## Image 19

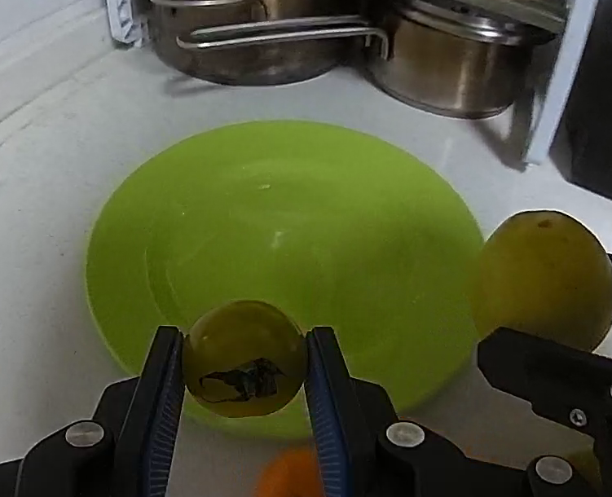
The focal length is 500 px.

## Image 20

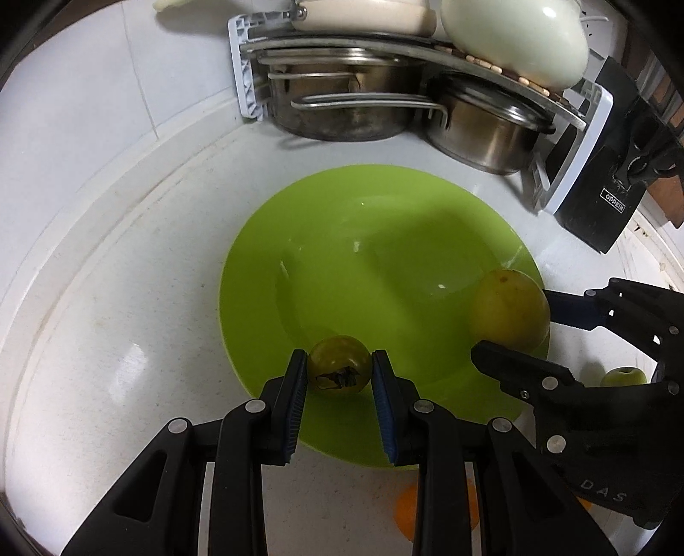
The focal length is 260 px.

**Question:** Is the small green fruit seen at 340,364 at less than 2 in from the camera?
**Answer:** no

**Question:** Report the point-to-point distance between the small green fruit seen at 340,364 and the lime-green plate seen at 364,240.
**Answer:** About 4.1 in apart.

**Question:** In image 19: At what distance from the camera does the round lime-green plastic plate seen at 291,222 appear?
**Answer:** Approximately 11.8 in.

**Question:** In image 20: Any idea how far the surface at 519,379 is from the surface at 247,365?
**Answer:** Close to 5.0 in.

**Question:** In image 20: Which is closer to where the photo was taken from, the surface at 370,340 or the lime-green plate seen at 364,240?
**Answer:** Closer: the surface at 370,340

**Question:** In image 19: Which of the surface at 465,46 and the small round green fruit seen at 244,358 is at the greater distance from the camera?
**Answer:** Probably the surface at 465,46.

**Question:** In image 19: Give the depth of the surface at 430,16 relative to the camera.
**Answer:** It's about 13.3 in away.

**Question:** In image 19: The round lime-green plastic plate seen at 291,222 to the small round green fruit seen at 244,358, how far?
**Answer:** ~7.7 in

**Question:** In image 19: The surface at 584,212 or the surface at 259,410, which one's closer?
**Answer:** I'd say the surface at 259,410.

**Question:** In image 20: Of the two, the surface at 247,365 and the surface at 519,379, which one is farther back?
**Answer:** The surface at 247,365, by depth.

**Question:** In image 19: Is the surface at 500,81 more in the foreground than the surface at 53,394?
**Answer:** no

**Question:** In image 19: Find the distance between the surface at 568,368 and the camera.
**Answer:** The camera is 4.2 in from the surface at 568,368.

